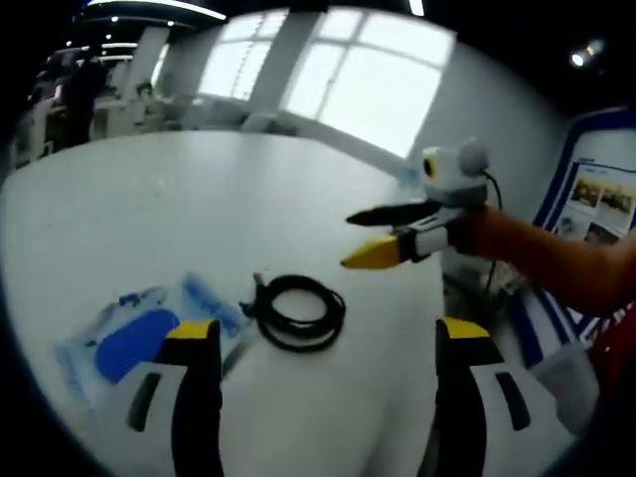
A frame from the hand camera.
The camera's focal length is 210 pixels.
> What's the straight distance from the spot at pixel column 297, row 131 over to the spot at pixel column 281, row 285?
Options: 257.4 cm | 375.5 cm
257.4 cm
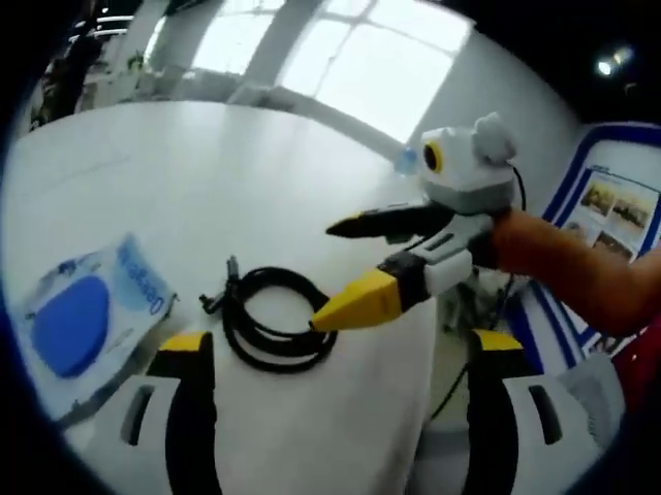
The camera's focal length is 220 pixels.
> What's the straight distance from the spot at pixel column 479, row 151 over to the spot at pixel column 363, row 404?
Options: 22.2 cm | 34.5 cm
22.2 cm
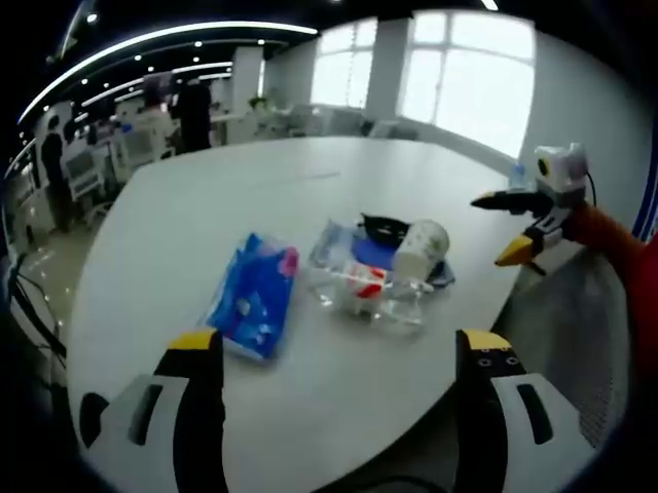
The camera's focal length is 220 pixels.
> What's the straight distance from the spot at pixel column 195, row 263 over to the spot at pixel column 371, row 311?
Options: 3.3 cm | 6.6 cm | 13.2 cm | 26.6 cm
26.6 cm
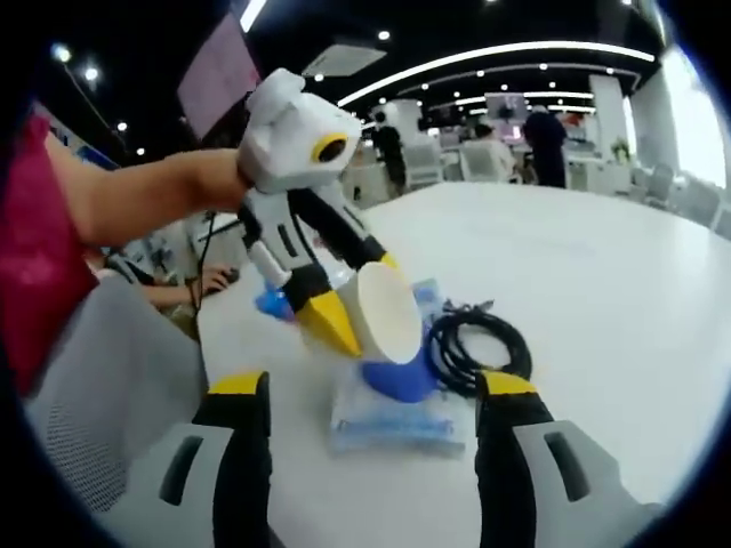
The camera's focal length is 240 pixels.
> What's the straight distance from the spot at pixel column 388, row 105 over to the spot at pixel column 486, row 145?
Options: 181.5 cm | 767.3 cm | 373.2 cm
373.2 cm
